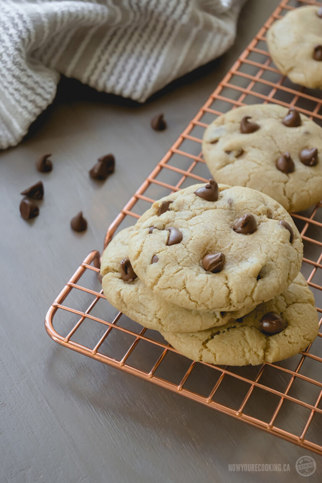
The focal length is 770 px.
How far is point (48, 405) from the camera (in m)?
0.400
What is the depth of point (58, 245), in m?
0.466
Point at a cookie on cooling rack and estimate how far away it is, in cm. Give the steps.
Pixel: (216, 247)
Endpoints: (129, 246), (301, 249)
Apparent span = sqrt((301 - 129)^2 + (249 - 246)^2) = 172 px
True span: about 8.3 cm
Distance = focal length * true span / apparent span = 770 * 8.3 / 172 = 37.2 cm
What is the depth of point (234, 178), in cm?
44.5
